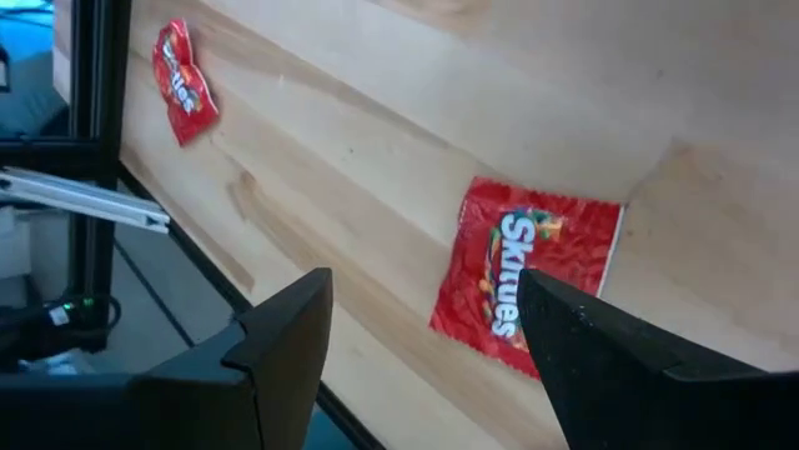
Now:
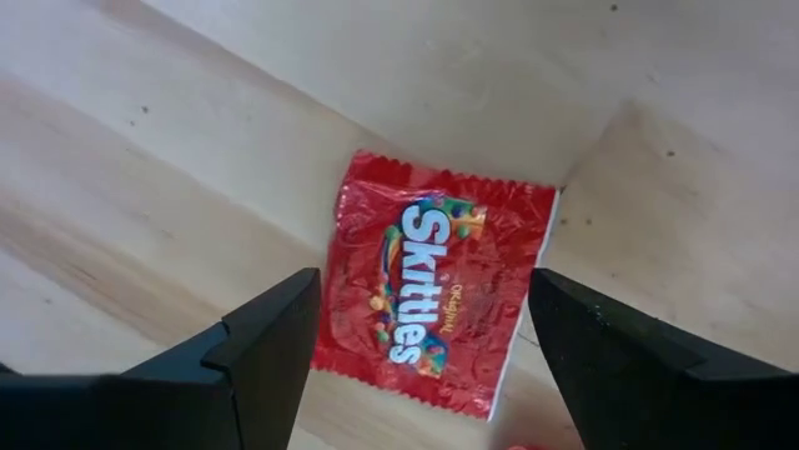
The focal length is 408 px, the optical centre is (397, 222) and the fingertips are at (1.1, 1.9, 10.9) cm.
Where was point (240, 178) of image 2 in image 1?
[401, 195]
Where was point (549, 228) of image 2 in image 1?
[616, 236]
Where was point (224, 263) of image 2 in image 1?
[387, 252]
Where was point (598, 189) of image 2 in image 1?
[658, 205]
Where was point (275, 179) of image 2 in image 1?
[422, 196]
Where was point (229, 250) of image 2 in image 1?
[391, 243]
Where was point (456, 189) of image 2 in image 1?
[541, 204]
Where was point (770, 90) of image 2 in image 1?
out of view
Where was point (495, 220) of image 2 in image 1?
[569, 227]
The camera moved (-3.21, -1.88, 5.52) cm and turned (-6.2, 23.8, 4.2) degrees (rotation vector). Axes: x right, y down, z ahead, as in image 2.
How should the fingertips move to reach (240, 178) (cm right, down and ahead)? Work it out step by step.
Same point in image 1: (401, 195)
Lens distortion: small
Without the rotation = (401, 195) rotated by (6.2, -23.8, -4.2) degrees = (216, 152)
Disparity in y = 152 - 178 = -26 px
Pixels from centre = 152 - 222 = -70 px
Depth = (focal length × move down - pixels from centre × move ahead) / disparity = (408 × (-1.88) - (-70) × 5.52) / (-26) = (-767.04 - (-386.4)) / (-26) = -380.64 / (-26) = 14.6 cm
Right of the camera = (x - centre x) × depth / focal length = (240 - 397) × 14.6 / 408 = -5.6 cm
Down from the camera = (y - centre y) × depth / focal length = (178 - 222) × 14.6 / 408 = -1.6 cm
Offset = (right, down, depth) - fingertips = (-5.6, -1.6, 14.6) - (1.1, 1.9, 10.9) = (-6.7, -3.5, 3.7) cm
If I closed now, would that point be between the fingertips? no
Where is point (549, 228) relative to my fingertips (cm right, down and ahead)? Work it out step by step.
Same point in image 1: (616, 236)
Lens distortion: small
Without the rotation = (616, 236) rotated by (6.2, -23.8, -4.2) degrees = (428, 184)
Disparity in x = 428 - 549 = -121 px
Pixels from centre = 428 - 397 = 31 px
Depth = (focal length × move right - pixels from centre × move ahead) / disparity = (408 × (-3.21) - 31 × 5.52) / (-121) = (-1309.68 - 171.12) / (-121) = -1480.8 / (-121) = 12.2 cm
Right of the camera = (x - centre x) × depth / focal length = (549 - 397) × 12.2 / 408 = 4.5 cm
Down from the camera = (y - centre y) × depth / focal length = (228 - 222) × 12.2 / 408 = 0.2 cm
Offset = (right, down, depth) - fingertips = (4.5, 0.2, 12.2) - (1.1, 1.9, 10.9) = (3.4, -1.7, 1.3) cm
If I closed now, would that point be between the fingertips? no
